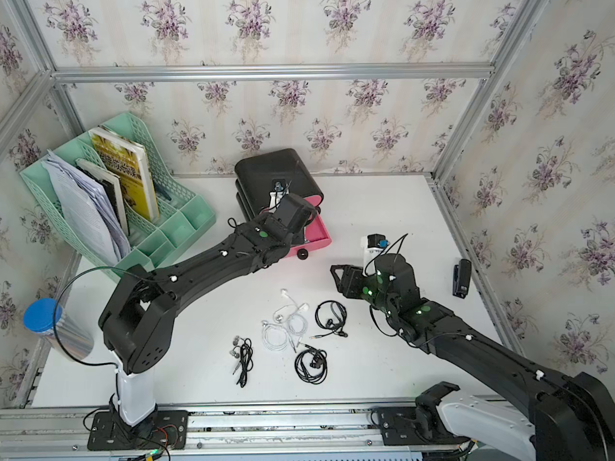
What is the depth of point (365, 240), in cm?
78.4
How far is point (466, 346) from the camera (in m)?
0.536
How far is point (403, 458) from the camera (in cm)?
72.0
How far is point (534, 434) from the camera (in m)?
0.435
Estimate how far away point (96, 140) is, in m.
0.957
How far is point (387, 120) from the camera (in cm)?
112.1
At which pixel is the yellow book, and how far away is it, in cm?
(128, 159), 92.8 cm
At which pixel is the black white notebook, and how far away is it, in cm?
(113, 183), 92.4 cm
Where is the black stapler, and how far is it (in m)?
(461, 271), 0.956 m
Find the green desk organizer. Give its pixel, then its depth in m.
(105, 186), 0.929 m
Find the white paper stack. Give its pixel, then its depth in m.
(85, 202), 0.776 m
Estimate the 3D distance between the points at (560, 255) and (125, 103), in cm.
117.7
